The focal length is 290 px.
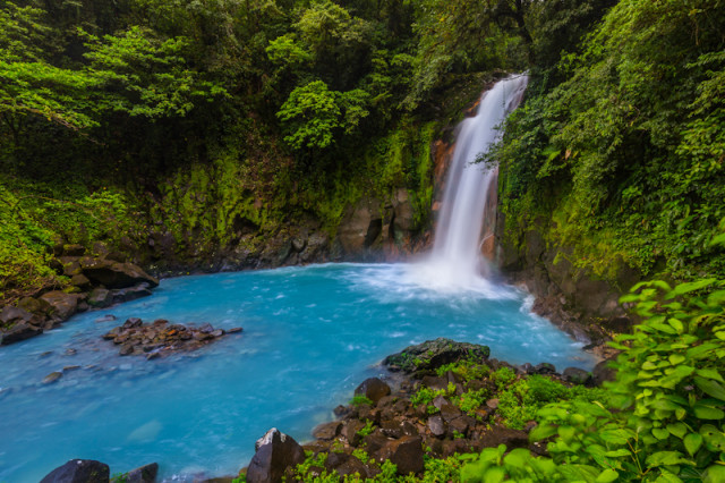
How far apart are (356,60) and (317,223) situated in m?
7.56

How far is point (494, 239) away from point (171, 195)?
13.6 meters

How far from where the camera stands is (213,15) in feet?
39.5

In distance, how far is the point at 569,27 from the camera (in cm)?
674

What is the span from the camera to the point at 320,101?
11.8 metres

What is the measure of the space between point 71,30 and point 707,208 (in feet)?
64.5

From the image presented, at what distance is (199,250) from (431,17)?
1280cm

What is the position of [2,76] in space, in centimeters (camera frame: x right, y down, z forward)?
(-1024, -469, 825)

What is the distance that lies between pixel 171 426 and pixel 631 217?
787 centimetres

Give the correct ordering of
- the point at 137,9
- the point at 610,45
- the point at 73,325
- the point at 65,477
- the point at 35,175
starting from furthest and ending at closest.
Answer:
1. the point at 137,9
2. the point at 35,175
3. the point at 73,325
4. the point at 610,45
5. the point at 65,477

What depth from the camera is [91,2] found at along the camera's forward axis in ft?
40.2

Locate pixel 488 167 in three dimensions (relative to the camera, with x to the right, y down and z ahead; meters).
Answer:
(3.71, -2.18, 8.52)

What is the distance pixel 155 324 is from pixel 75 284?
3850mm

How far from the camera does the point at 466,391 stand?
13.5 feet

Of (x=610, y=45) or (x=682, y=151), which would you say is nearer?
(x=682, y=151)

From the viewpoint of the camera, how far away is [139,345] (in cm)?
634

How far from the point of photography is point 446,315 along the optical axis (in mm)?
7641

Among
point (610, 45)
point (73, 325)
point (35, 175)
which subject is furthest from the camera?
point (35, 175)

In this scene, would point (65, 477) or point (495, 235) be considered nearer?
point (65, 477)

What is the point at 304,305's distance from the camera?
8.91 meters

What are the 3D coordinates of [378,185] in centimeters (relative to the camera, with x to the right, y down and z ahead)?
(74, -252, 1305)

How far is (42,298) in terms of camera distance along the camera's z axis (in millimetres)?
7742

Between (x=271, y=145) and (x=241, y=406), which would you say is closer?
(x=241, y=406)
